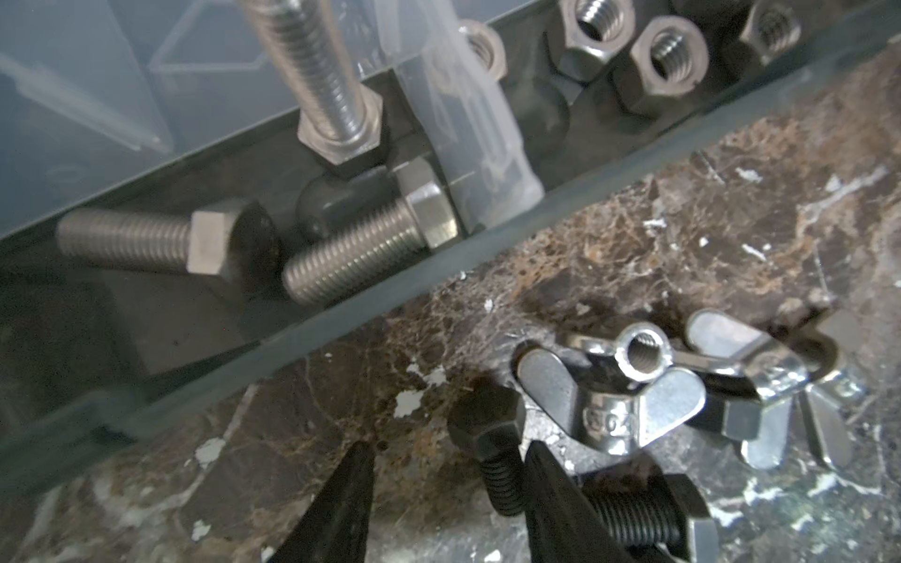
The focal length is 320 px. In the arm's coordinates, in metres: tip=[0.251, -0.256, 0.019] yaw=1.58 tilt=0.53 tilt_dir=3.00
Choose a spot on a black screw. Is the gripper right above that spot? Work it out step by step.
Black screw: pixel (492, 453)
Going straight down, the gripper lands at: (441, 445)
Offset right in the image ≈ 0.013 m
Offset up in the image ≈ 0.005 m, after correcting for the viewing angle (in raw pixels, the point is below the landing spot)
Image right, in the arm's axes = (cos(yaw), sin(yaw)) = (cos(1.58), sin(1.58)) = (-0.009, 1.000)
Image up, in the arm's axes = (-sin(yaw), cos(yaw)) = (-1.000, -0.009)
Move = offset right × image right + offset up × image up = 0.013 × (-0.009, 1.000) + 0.005 × (-1.000, -0.009) = (-0.005, 0.013) m
Target = tip + move = (0.251, -0.256) + (-0.005, 0.013) = (0.246, -0.243) m
Length of the move = √((-0.005)² + 0.013²) = 0.014 m
Lined up (within 0.02 m)? 0.014 < 0.02, so yes
